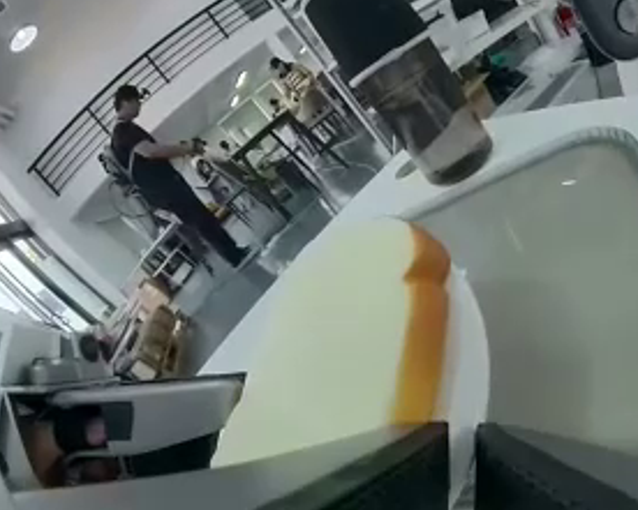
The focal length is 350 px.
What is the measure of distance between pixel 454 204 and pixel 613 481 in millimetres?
283

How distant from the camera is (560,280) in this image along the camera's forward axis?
15.9 centimetres

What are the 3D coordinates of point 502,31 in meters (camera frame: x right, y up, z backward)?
(1.023, 1.441, -1.745)

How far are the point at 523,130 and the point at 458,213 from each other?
13.2 centimetres

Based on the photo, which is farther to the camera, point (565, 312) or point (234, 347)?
point (234, 347)

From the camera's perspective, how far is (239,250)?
13.589ft

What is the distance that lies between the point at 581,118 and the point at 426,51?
0.159 metres

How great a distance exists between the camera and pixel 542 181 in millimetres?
229

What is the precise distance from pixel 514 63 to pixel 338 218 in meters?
2.709

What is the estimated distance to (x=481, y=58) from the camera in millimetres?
1997

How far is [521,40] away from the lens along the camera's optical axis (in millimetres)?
2658

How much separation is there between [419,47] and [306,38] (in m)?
2.209

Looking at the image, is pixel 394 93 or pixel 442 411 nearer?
pixel 442 411

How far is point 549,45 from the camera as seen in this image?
7.638 feet

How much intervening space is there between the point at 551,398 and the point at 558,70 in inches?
99.53

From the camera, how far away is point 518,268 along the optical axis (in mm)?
191

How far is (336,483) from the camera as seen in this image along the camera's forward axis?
78 millimetres

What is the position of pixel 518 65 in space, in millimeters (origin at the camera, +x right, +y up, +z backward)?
(1475, 1575, -2268)

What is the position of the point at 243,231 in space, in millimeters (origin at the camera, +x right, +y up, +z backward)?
(-843, 254, -4162)

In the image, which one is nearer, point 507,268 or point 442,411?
point 442,411

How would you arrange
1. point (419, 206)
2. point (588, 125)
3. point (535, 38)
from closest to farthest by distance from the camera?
point (588, 125) < point (419, 206) < point (535, 38)

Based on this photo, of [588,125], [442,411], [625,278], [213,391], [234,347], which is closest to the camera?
[442,411]

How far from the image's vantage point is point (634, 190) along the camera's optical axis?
150 millimetres
